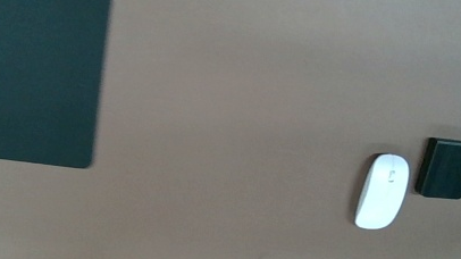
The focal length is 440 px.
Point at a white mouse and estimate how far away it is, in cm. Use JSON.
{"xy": [385, 184], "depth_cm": 59.6}
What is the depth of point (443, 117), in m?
0.603
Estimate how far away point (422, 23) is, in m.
0.554
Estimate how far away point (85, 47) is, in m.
0.493
